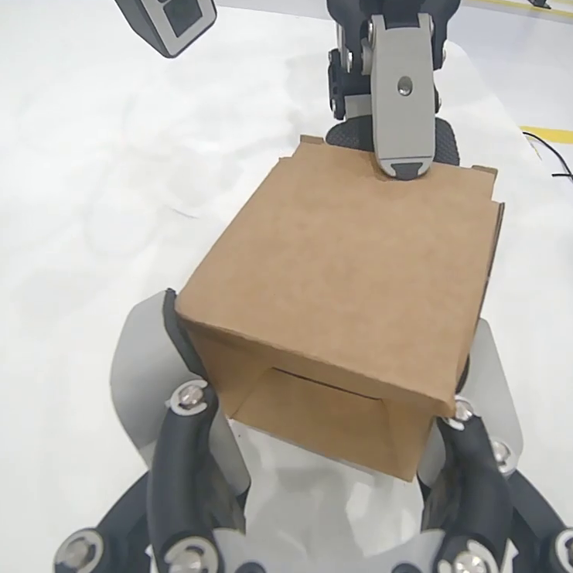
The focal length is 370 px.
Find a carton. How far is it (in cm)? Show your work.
Location: (349, 277)
Edges: (210, 251), (474, 332)
Span in pixels = √((474 - 210)² + (332 - 251)²) = 276 px
Actual span ≈ 7.8 cm
Distance from the camera = focal length · actual span / span in pixels = 370 · 7.8 / 276 = 10.5 cm
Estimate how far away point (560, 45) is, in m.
2.125
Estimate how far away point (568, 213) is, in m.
0.299
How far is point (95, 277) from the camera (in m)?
0.196
